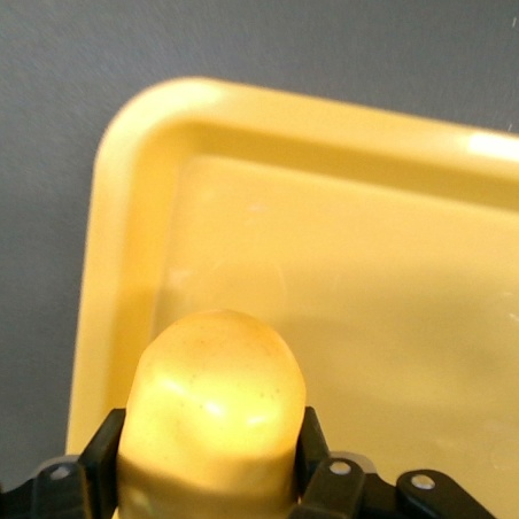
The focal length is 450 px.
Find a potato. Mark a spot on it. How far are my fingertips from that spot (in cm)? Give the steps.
Where the fingertips would meet: pixel (213, 448), depth: about 16.4 cm
Potato: pixel (211, 408), depth: about 12.6 cm
Forward = object depth - fingertip depth = 12.6 - 16.4 = -3.8 cm
Right of the fingertips: about 0.2 cm
Down from the fingertips: about -2.6 cm
Straight-line distance = sqrt(forward^2 + right^2 + down^2) = sqrt((-3.8)^2 + 0.2^2 + (-2.6)^2) = 4.6 cm
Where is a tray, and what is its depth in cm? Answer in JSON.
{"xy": [388, 288], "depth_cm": 19.4}
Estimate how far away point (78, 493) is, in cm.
10.3
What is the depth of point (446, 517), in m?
0.094
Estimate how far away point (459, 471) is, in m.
0.209
